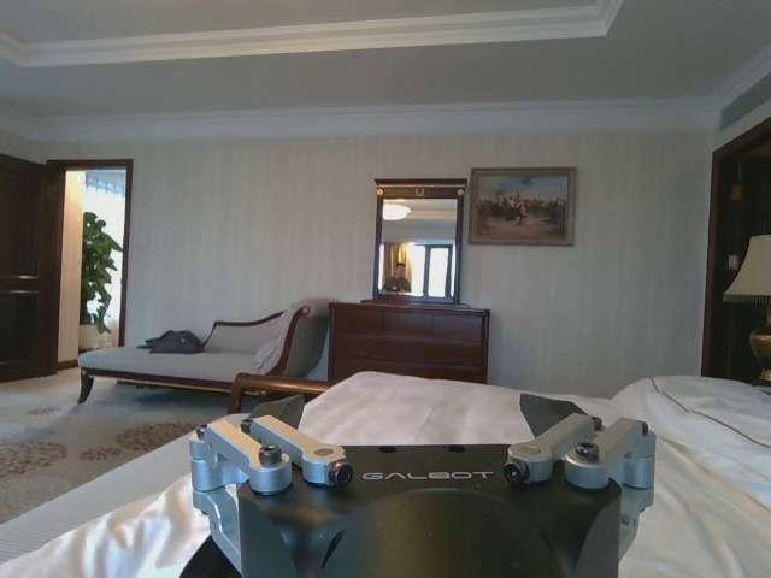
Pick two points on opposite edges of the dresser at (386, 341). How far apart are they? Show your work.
Physical size ~ 109.6 cm
Endpoints: (330, 340), (487, 343)
Size in the image = sqrt((487 - 330)**2 + (343 - 340)**2) = 157 px
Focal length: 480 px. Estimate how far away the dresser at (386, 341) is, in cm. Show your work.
Distance from the camera = focal length * physical size / size in the image = 480 * 109.6 / 157 = 335.1 cm
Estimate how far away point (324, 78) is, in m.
3.285
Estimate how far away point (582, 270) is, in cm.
349.9
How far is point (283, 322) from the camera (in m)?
3.355
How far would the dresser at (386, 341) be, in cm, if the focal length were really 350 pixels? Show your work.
Distance from the camera = focal length * physical size / size in the image = 350 * 109.6 / 157 = 244.3 cm
